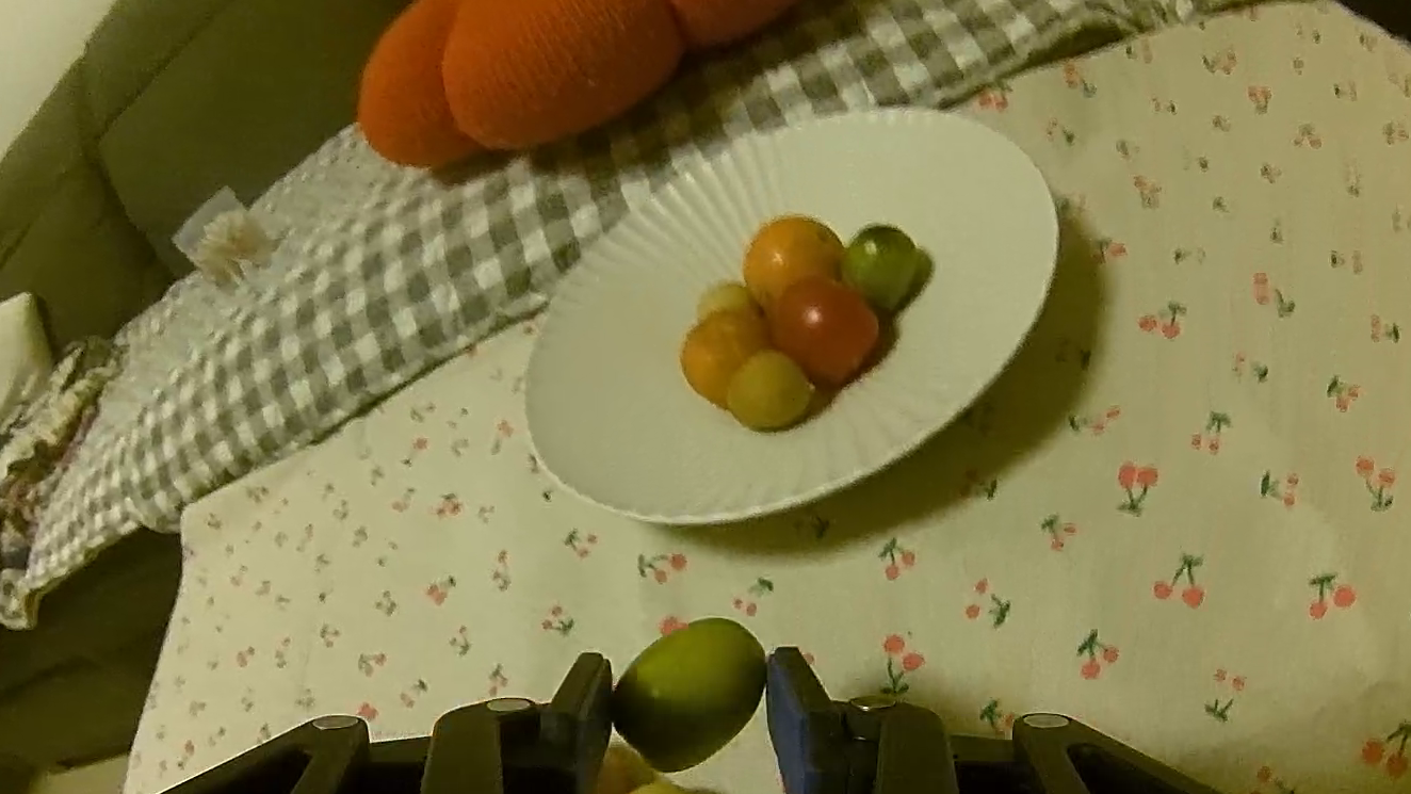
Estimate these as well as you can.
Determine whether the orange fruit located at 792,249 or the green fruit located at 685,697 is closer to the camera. green fruit
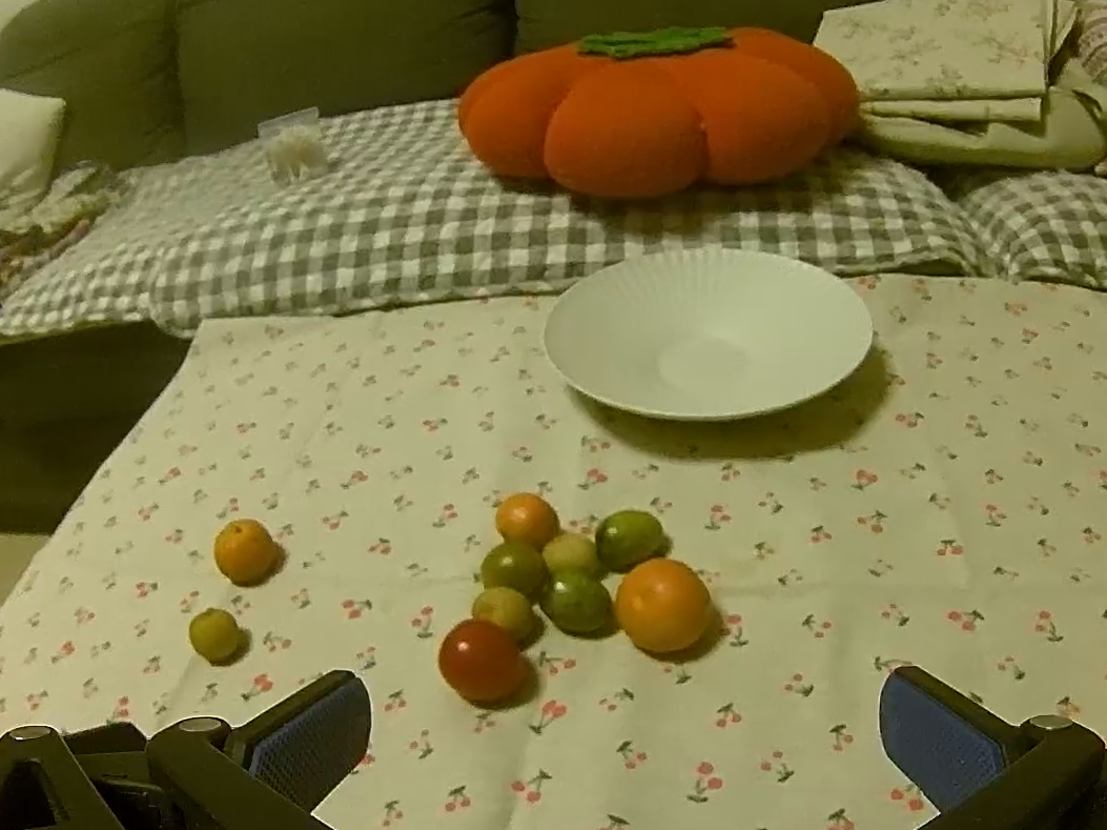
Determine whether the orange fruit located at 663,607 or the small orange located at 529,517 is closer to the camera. orange fruit
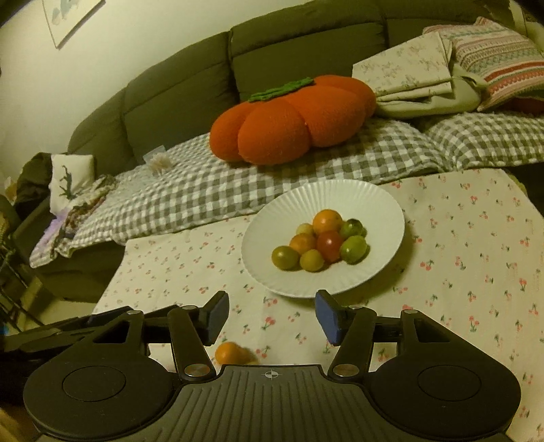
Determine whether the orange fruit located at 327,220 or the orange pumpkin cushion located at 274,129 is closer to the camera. orange fruit
